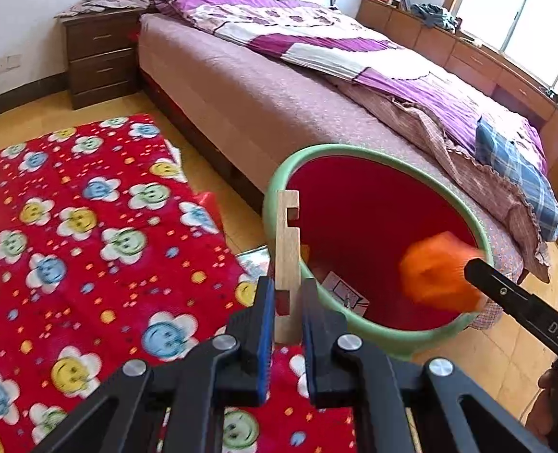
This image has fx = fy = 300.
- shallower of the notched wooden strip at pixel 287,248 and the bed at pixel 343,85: the notched wooden strip
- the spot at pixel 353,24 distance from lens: 1.865 m
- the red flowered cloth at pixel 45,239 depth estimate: 0.192 m
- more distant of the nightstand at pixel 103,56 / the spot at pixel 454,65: the spot at pixel 454,65
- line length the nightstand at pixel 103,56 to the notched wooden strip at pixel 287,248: 1.604 m
